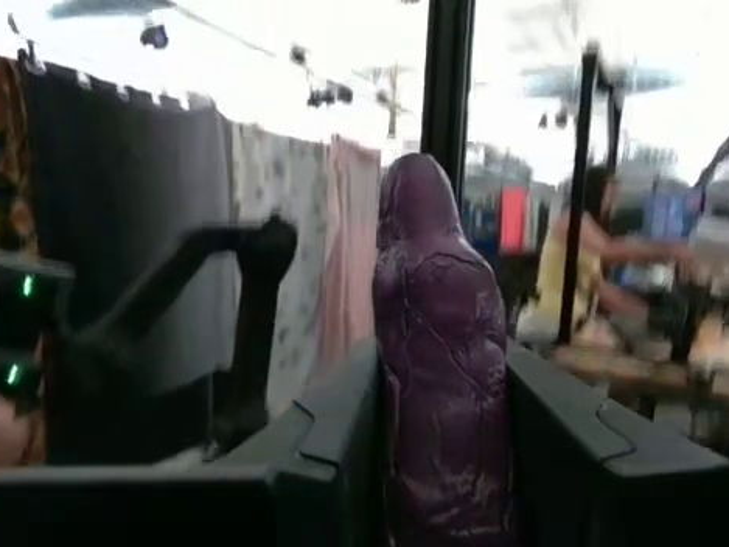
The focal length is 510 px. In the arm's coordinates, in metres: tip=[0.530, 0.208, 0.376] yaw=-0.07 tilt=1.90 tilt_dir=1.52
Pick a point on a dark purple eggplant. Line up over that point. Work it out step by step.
Dark purple eggplant: pixel (440, 325)
Where the gripper would land: (422, 366)
Gap right in the picture ≈ 0.001 m
Gap up in the picture ≈ -0.018 m, ignoring height (the point only appears above the landing spot because of the viewpoint)
Picture right, in the arm's axes = (cos(yaw), sin(yaw)) = (cos(-0.07), sin(-0.07)) = (0.998, -0.070)
Picture up, in the arm's axes = (-sin(yaw), cos(yaw)) = (0.070, 0.998)
Move = gap right · picture right + gap up · picture up = 0.001 · (0.998, -0.070) + (-0.018) · (0.070, 0.998) = (0.000, -0.018) m
New position = tip + move = (0.530, 0.208) + (0.000, -0.018) = (0.530, 0.190) m
Length of the move = √(0.000² + (-0.018)²) = 0.018 m
Lined up before the move (within 0.02 m)? 0.018 < 0.02, so yes
